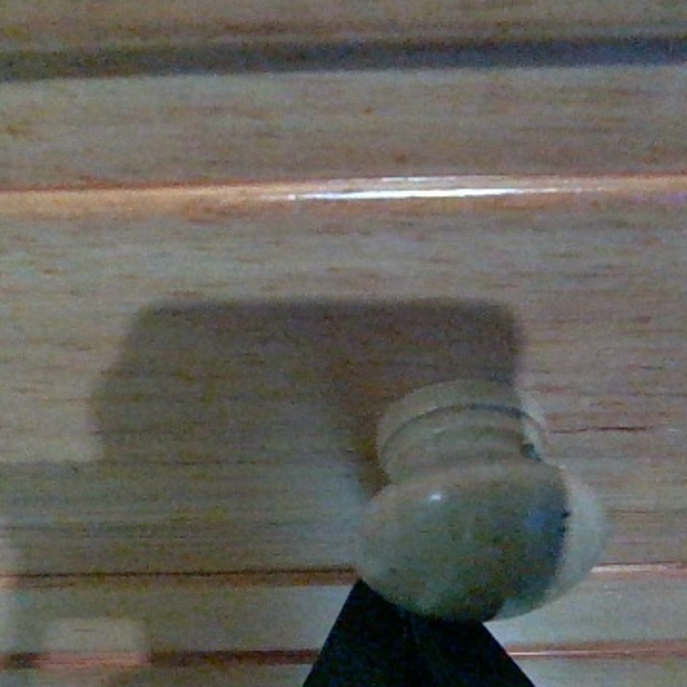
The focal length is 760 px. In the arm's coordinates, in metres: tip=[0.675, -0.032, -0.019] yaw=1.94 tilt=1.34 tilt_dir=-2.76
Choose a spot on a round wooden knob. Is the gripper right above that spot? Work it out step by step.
Round wooden knob: pixel (479, 521)
Where the gripper would land: (388, 568)
Error right in the picture ≈ 0.006 m
Error up in the picture ≈ -0.014 m (measured in the arm's xy plane; from this camera angle, the point appears above the landing spot)
Picture right, in the arm's axes = (cos(yaw), sin(yaw)) = (cos(1.94), sin(1.94)) = (-0.361, 0.933)
Picture up, in the arm's axes = (-sin(yaw), cos(yaw)) = (-0.933, -0.361)
Move = error right · picture right + error up · picture up = 0.006 · (-0.361, 0.933) + (-0.014) · (-0.933, -0.361) = (0.011, 0.011) m
New position = tip + move = (0.675, -0.032) + (0.011, 0.011) = (0.686, -0.021) m
Distance to move = √(0.011² + 0.011²) = 0.016 m
Lined up (within 0.02 m)? 0.016 < 0.02, so yes
